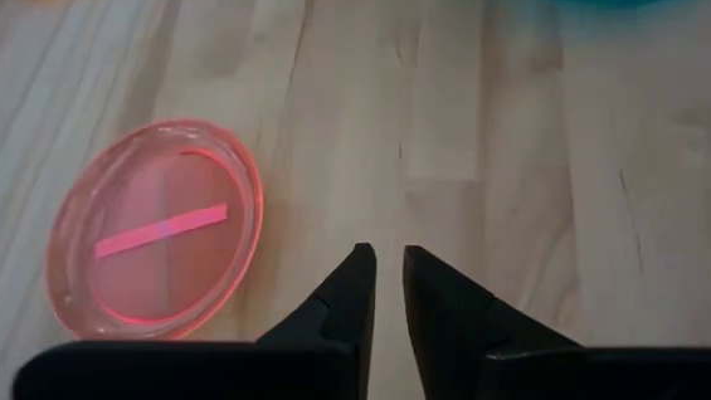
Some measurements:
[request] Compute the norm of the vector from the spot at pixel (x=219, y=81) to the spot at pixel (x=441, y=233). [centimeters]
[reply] 20.9 cm
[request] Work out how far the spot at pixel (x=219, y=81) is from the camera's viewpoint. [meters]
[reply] 0.317 m
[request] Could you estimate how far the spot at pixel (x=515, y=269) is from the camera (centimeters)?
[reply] 21.6 cm
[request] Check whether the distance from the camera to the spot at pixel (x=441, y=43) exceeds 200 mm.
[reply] Yes
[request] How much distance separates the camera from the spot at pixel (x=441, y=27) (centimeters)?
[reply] 28.9 cm
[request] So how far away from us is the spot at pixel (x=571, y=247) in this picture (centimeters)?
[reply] 21.4 cm
